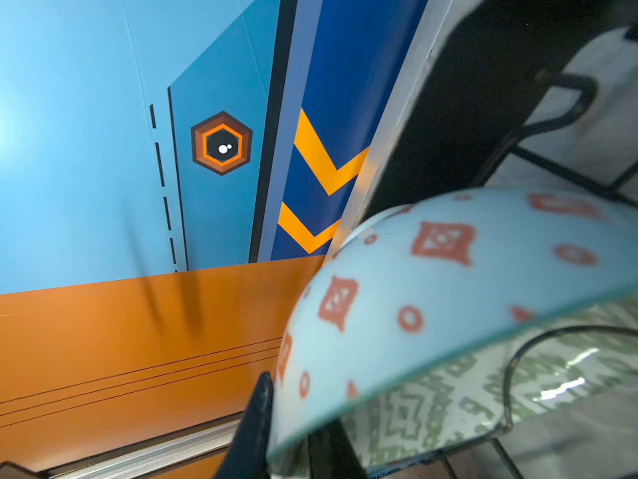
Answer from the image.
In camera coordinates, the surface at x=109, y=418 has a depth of 17 in.
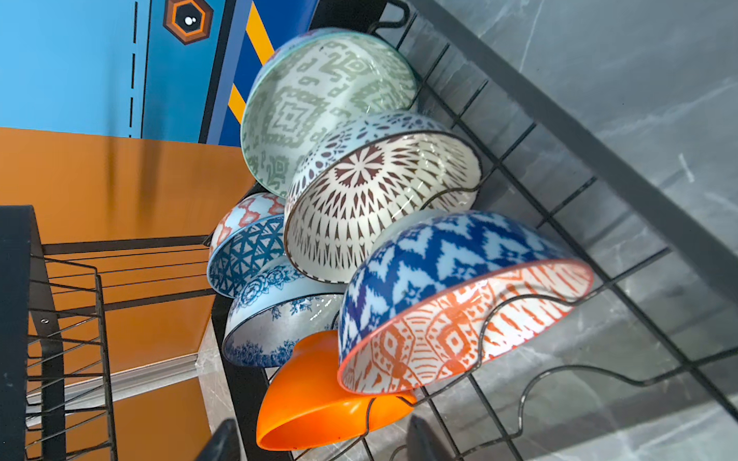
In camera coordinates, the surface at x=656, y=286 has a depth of 7 in.
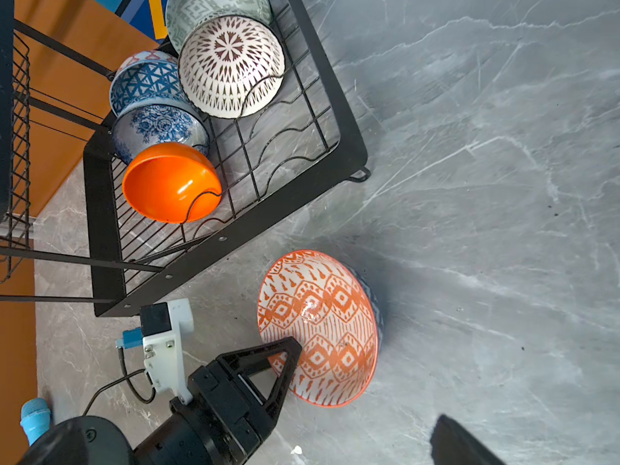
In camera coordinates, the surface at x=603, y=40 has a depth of 11 in.
